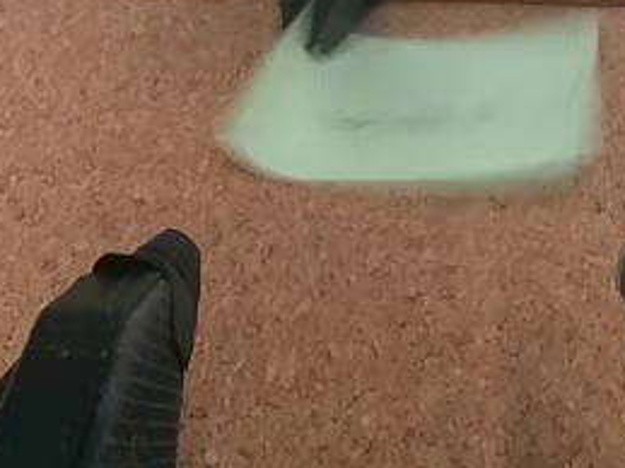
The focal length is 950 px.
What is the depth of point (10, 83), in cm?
22.1
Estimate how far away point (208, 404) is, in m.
0.151
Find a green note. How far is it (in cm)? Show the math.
Pixel: (500, 107)
Edges: (237, 103), (596, 100)
Span in pixels = sqrt((596 - 237)^2 + (103 - 100)^2) = 359 px
True span: about 7.6 cm
Depth = focal length * true span / span in pixels = 950 * 7.6 / 359 = 20.1 cm
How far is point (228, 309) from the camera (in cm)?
16.5
